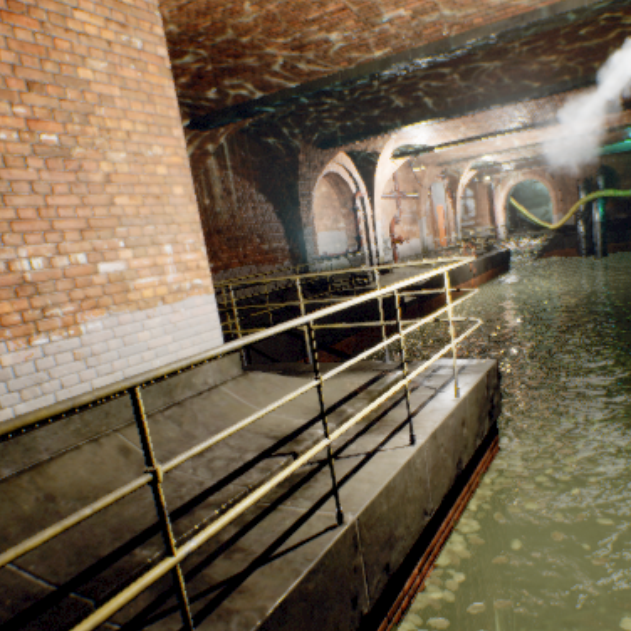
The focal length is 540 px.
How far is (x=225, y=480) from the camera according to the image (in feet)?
12.9

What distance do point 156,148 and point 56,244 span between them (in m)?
1.46

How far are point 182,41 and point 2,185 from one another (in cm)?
498

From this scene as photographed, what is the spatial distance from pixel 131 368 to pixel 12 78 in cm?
234

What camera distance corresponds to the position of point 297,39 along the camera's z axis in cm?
825

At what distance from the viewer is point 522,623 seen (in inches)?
334

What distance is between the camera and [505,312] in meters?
28.9

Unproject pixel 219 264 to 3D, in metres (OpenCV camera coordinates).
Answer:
(-2.27, -1.18, 13.23)

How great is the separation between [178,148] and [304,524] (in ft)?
12.6

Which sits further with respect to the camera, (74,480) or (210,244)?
(210,244)

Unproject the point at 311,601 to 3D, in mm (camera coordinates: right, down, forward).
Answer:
(-18, 1573, 2846)

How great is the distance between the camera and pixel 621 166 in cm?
3243

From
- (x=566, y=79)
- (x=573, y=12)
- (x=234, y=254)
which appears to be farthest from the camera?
(x=234, y=254)

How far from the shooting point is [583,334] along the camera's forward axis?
29.5m

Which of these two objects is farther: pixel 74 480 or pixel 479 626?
pixel 479 626

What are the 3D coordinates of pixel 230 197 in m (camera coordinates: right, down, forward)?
(-2.06, -2.88, 13.77)

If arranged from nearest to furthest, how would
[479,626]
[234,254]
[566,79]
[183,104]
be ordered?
[479,626]
[183,104]
[566,79]
[234,254]

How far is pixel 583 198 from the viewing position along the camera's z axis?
31.1 metres

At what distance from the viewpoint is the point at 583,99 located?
1515 centimetres

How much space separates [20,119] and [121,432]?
2.45 meters

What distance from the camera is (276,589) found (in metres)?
2.71

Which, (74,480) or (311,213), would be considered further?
(311,213)

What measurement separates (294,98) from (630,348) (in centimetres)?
2228
